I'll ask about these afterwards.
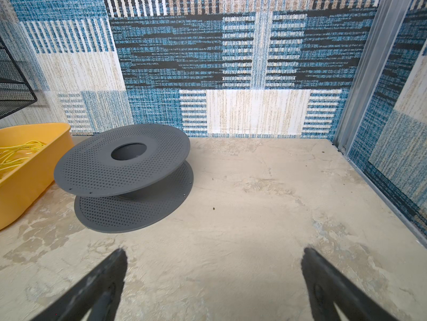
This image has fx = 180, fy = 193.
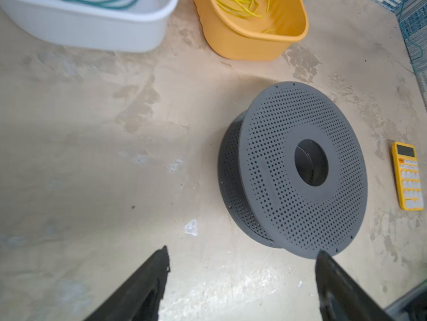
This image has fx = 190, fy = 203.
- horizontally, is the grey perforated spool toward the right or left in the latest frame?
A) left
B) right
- B)
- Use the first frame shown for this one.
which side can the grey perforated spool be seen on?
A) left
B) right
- A)
